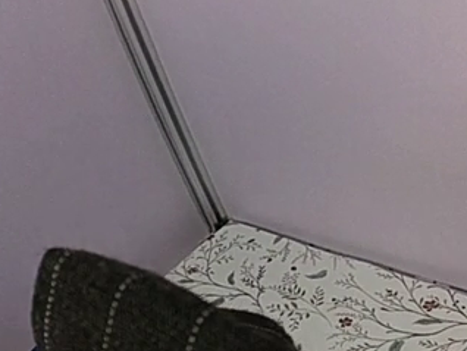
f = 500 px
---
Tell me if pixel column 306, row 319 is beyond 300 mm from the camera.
yes

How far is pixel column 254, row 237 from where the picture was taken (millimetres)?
715

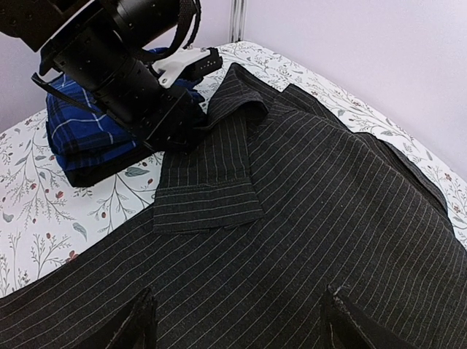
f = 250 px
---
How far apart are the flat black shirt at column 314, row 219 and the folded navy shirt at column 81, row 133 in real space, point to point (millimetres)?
288

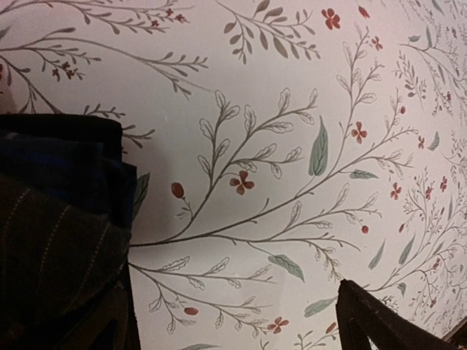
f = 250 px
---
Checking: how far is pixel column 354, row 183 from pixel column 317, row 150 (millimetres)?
38

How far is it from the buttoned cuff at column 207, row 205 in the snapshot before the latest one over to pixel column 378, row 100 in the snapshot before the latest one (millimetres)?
425

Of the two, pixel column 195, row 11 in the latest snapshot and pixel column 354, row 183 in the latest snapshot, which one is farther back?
pixel column 354, row 183 in the latest snapshot

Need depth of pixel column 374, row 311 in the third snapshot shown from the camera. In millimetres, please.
64

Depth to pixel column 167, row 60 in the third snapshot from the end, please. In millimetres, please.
690

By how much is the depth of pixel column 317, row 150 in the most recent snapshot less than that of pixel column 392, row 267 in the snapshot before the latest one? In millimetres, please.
95

